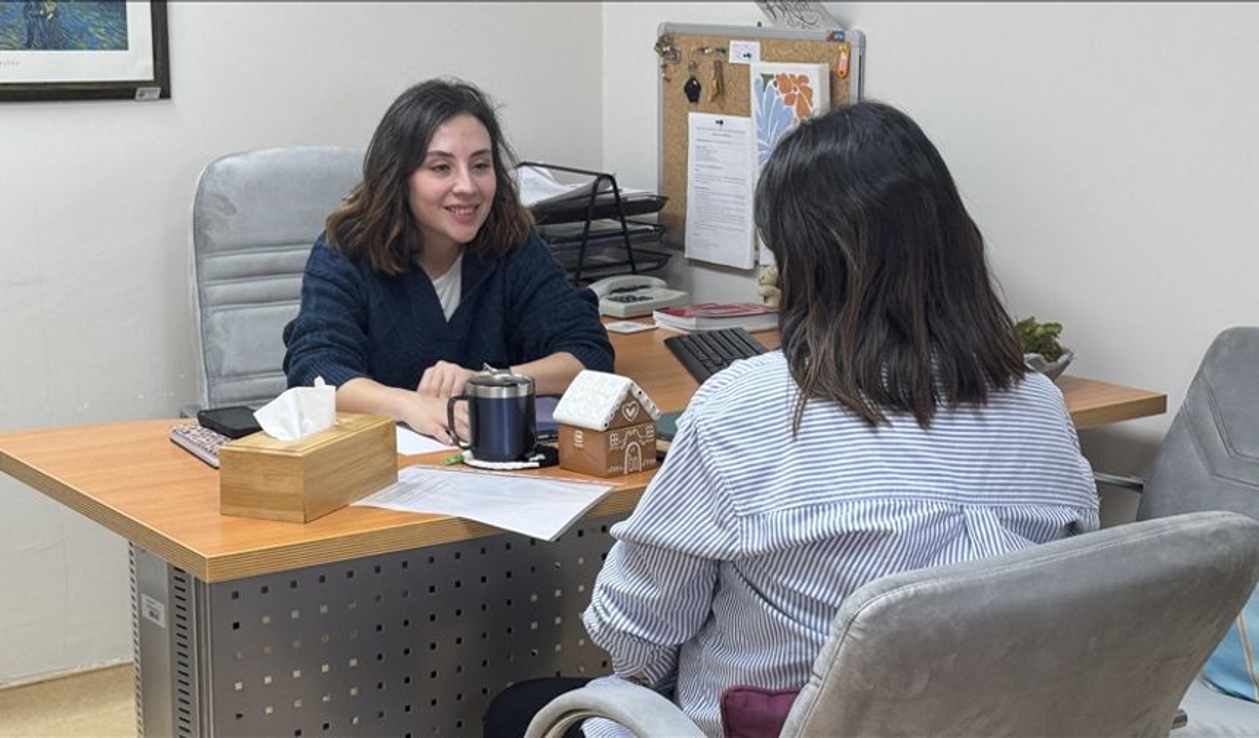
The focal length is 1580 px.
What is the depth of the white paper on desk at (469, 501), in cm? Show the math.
Edge pixels: (354, 504), (610, 487)
Physical size ~ 33.1 cm
Size in the image = sqrt((610 - 354)**2 + (504 - 487)**2) = 257 px
Depth = focal length * physical size / size in the image = 1580 * 33.1 / 257 = 203.5 cm
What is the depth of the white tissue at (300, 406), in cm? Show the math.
Edge pixels: (257, 423), (336, 393)
Physical size ~ 10.8 cm
Size in the image = sqrt((336 - 257)**2 + (423 - 393)**2) = 85 px
Depth = focal length * physical size / size in the image = 1580 * 10.8 / 85 = 200.8 cm
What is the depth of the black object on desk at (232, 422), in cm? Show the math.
Edge pixels: (199, 425), (256, 419)
Physical size ~ 8.3 cm
Size in the image = sqrt((256 - 199)**2 + (425 - 419)**2) = 57 px
Depth = focal length * physical size / size in the image = 1580 * 8.3 / 57 = 230.1 cm
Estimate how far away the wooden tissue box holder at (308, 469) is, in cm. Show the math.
Edge pixels: (219, 493), (397, 453)
Physical size ~ 22.4 cm
Size in the image = sqrt((397 - 219)**2 + (493 - 453)**2) = 182 px
Depth = focal length * physical size / size in the image = 1580 * 22.4 / 182 = 194.5 cm
